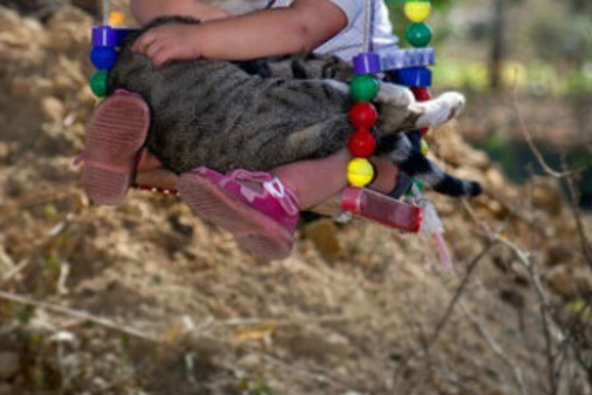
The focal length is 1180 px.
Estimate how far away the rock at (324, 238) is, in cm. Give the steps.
Edges: (304, 218), (339, 256)
True size ~ 21.4 cm
Size in the image = sqrt((339 - 304)**2 + (256 - 218)**2) = 52 px
Depth = focal length * true size / size in the image = 1180 * 21.4 / 52 = 485.6 cm
